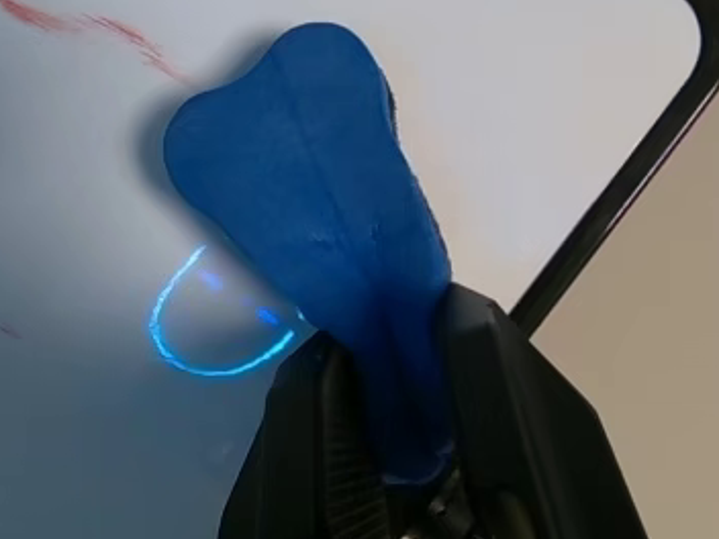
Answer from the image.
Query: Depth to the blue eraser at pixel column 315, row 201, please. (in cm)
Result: 13.1 cm
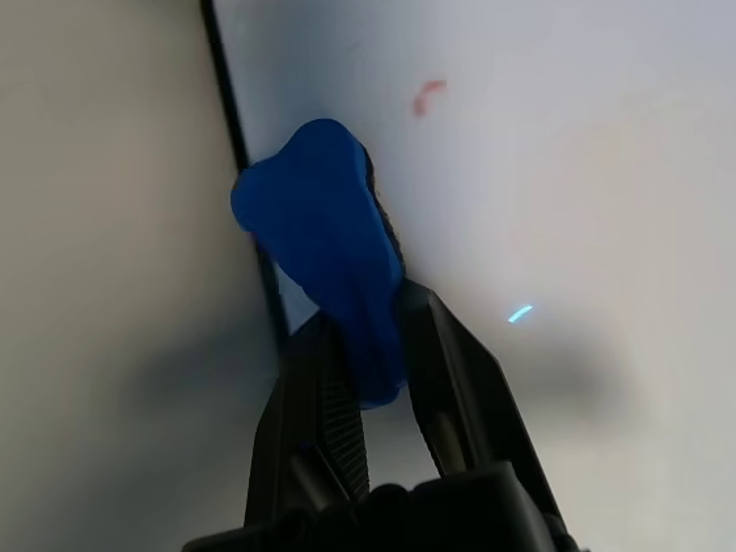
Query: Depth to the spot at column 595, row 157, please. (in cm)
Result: 13.9 cm
